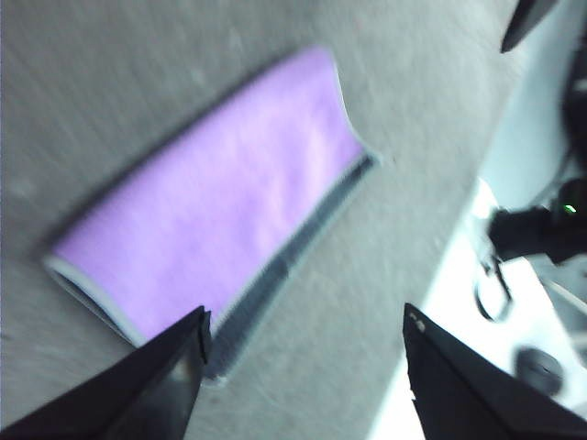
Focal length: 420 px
The Euclidean distance from the surface at [324, 218] to the surface at [176, 57] measures 162 millimeters.
The Euclidean distance from the surface at [300, 225] to the surface at [381, 338] measures 144 millimeters.
The Euclidean distance from the surface at [455, 192] to the surface at [312, 272] measures 263 millimeters.
Relative to the camera, the surface at [499, 371] sits at a depth of 91 millimeters.
The z-distance from the camera to the surface at [455, 192] is 512 millimeters.
